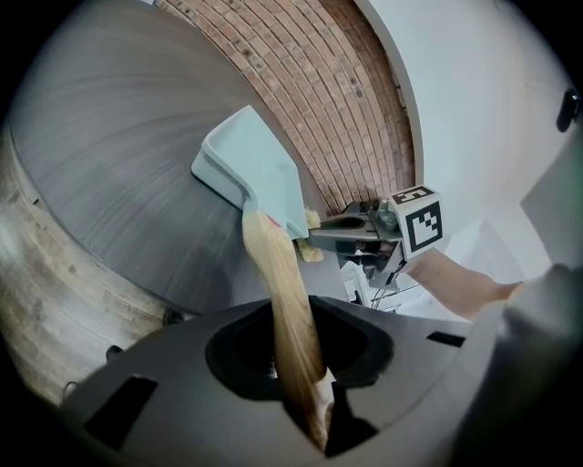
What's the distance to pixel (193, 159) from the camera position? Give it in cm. 10.3 cm from the camera.
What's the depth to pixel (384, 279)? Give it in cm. Estimated at 18.9 cm.
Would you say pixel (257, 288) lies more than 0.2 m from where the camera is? No.
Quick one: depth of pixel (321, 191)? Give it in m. Maybe 0.891 m.
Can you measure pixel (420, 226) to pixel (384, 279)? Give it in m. I get 0.103 m.
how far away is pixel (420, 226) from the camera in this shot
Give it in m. It's about 0.127 m away.
